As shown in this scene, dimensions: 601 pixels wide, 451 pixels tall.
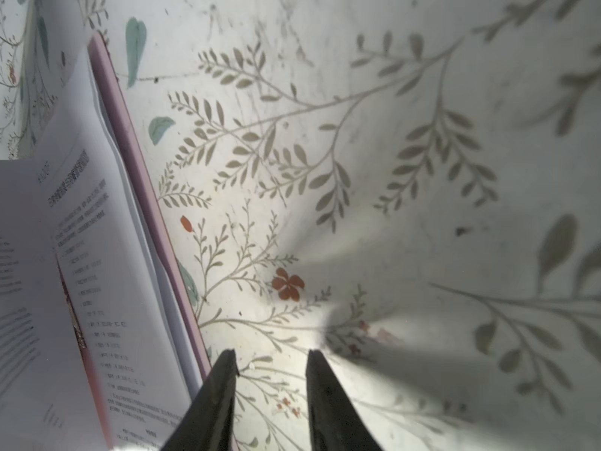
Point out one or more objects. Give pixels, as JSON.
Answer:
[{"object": "files", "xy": [100, 273]}]

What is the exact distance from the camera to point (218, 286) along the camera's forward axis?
0.125m

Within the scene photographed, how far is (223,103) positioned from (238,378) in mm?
127

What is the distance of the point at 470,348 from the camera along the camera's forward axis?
0.258 feet

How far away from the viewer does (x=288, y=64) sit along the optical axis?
0.084 metres

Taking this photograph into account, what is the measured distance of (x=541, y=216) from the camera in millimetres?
65

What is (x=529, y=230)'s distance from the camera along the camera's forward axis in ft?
0.219

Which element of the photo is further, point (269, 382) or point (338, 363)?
point (269, 382)

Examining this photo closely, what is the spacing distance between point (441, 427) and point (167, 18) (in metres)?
0.179

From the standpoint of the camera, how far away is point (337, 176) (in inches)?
3.35

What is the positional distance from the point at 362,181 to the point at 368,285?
33 mm

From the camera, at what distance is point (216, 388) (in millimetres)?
72

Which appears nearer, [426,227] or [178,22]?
[426,227]

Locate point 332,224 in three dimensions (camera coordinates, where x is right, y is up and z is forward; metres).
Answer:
(0.010, 0.000, 0.090)

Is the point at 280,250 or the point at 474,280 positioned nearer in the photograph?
the point at 474,280

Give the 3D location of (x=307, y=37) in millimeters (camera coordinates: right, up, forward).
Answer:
(2, 55, 79)

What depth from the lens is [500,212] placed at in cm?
6.8

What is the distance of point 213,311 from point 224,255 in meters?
0.033
